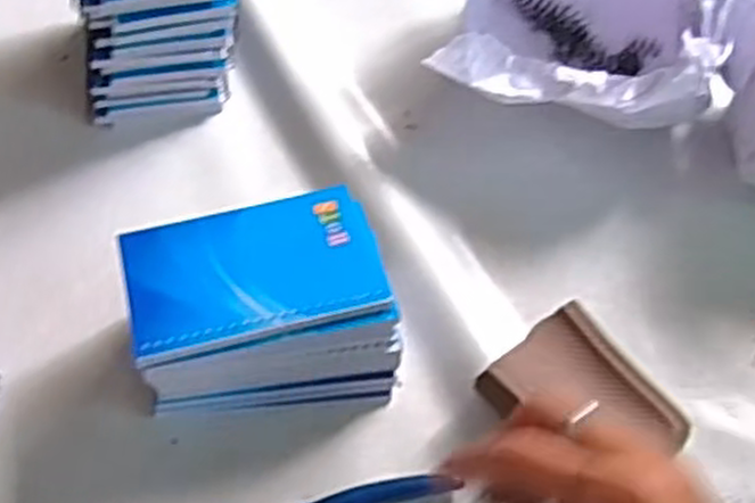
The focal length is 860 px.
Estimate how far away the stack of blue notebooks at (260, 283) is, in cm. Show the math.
Endpoints: (125, 301), (396, 301)
Real span ≈ 14.7 cm
Span in pixels = 396 - 125 = 271 px
Distance = focal length · real span / span in pixels = 860 · 14.7 / 271 = 46.6 cm
